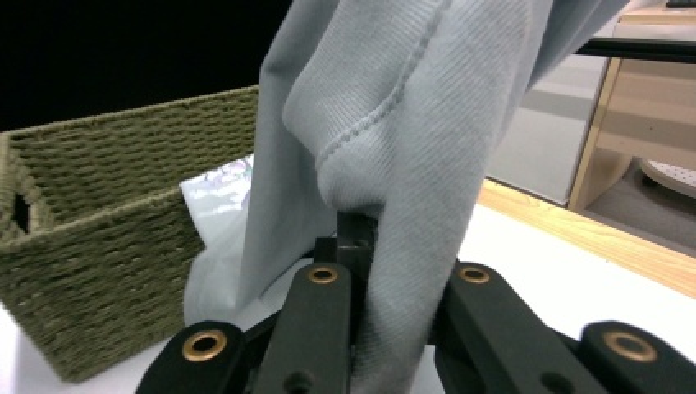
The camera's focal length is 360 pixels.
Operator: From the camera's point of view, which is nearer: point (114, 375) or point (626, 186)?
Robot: Point (114, 375).
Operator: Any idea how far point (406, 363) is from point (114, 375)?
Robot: Approximately 10.8 inches.
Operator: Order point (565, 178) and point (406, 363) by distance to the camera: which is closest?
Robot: Point (406, 363).
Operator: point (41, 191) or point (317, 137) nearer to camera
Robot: Point (317, 137).
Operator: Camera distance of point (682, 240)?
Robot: Approximately 47.4 inches.
